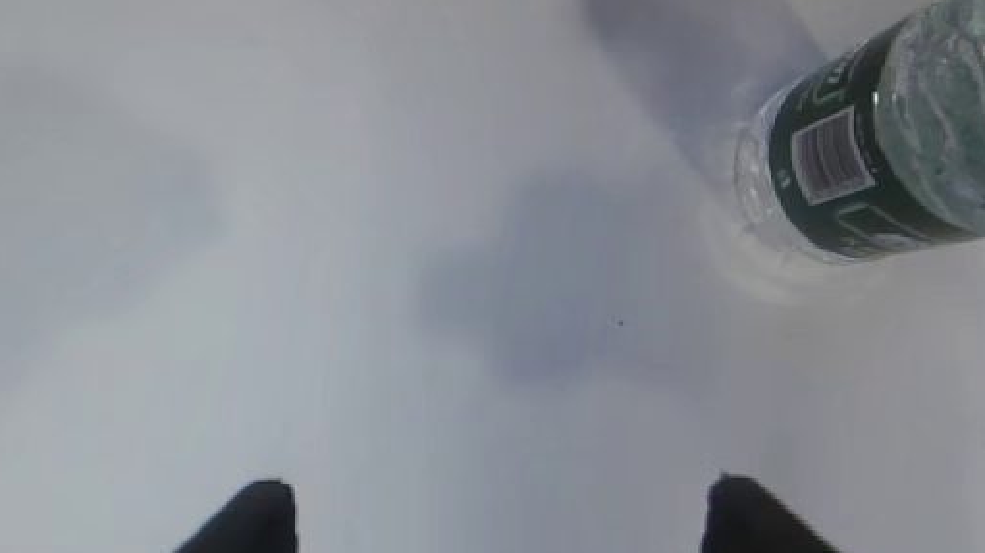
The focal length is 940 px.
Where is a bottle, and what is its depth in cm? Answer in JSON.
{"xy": [953, 128], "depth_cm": 20.1}
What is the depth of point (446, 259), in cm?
27.7
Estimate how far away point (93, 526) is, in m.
0.254
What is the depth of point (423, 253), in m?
0.276
